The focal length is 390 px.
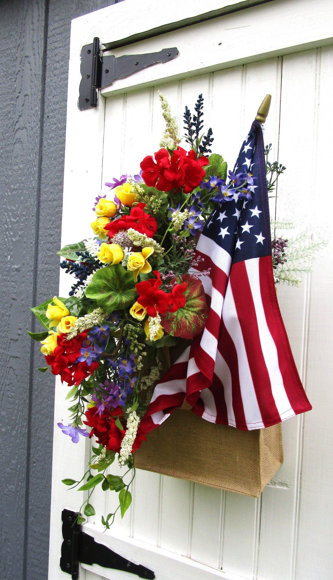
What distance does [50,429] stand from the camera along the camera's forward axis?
1295 millimetres

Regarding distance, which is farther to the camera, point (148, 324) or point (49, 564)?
point (49, 564)

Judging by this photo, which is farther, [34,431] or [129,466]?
[34,431]

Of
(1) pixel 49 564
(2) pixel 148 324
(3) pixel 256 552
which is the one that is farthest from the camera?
(1) pixel 49 564

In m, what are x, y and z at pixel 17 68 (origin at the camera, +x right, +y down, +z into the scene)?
(-0.53, -0.79, 1.39)

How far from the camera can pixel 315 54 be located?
0.91m

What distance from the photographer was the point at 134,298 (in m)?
0.69

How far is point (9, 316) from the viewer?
4.54 ft

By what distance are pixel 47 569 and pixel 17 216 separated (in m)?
1.20

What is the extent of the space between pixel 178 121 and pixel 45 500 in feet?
4.15

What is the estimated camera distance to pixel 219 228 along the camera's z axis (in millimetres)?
785

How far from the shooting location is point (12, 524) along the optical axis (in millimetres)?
1352

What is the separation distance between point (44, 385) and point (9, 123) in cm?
93

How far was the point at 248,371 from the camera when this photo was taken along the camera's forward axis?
2.38ft

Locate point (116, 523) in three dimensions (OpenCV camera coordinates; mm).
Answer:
(-144, 671, 1119)

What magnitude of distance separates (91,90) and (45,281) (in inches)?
24.3

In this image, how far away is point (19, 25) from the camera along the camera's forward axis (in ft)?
4.56

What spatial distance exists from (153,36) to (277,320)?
869 millimetres

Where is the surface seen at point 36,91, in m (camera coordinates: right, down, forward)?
(-0.45, -0.69, 1.35)

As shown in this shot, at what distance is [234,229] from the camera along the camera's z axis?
0.77m

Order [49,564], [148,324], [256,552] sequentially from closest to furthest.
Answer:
1. [148,324]
2. [256,552]
3. [49,564]

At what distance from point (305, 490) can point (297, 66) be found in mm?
987

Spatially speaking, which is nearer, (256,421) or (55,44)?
(256,421)
